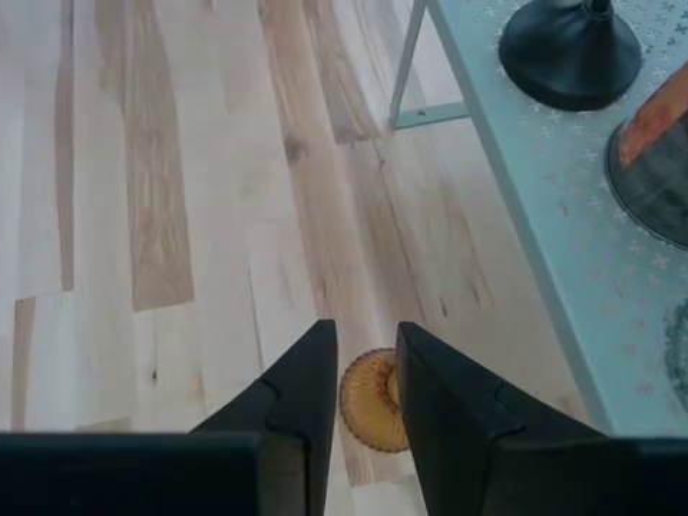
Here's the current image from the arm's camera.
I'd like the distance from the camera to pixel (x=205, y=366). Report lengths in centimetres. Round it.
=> about 33 centimetres
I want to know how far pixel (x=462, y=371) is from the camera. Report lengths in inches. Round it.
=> about 3 inches
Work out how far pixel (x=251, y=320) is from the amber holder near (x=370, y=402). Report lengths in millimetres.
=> about 103 millimetres
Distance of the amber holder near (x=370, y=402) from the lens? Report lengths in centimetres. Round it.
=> about 32 centimetres
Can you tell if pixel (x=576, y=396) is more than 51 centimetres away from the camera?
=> no
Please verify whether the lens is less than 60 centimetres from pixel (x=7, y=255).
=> yes
